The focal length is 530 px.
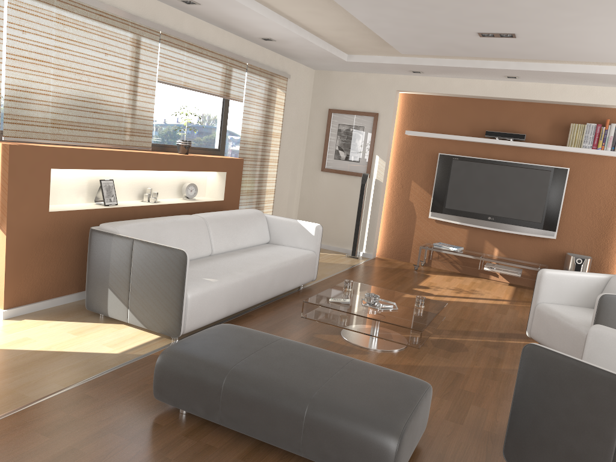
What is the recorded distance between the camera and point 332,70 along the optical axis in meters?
7.39

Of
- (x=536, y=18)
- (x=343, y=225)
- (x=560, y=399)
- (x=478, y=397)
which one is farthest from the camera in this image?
(x=343, y=225)

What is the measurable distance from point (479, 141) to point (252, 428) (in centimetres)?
537

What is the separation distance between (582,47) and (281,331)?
3.40 metres

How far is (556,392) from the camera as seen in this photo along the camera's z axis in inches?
93.3

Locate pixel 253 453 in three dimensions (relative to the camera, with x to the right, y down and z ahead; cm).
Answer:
(-25, 103, 247)

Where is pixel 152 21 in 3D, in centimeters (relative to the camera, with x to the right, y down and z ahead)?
(-133, -179, 456)

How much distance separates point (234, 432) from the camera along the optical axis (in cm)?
263

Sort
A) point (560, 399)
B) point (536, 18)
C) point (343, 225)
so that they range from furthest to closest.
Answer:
point (343, 225) > point (536, 18) > point (560, 399)

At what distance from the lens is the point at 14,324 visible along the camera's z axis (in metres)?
3.62

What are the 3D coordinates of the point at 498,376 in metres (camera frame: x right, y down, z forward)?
(1.34, 1.02, 3.76)

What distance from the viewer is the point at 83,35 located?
398 centimetres

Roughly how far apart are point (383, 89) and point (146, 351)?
198 inches

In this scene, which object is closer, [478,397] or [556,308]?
[478,397]

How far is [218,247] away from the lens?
15.8 ft

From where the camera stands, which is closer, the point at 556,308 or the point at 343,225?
the point at 556,308

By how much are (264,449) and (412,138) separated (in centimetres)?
558

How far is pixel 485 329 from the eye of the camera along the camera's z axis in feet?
15.8

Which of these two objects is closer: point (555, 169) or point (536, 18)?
point (536, 18)

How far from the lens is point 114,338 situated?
141 inches

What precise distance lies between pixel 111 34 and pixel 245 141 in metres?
2.23

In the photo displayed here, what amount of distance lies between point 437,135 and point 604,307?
371 centimetres

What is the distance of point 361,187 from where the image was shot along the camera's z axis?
7202 millimetres
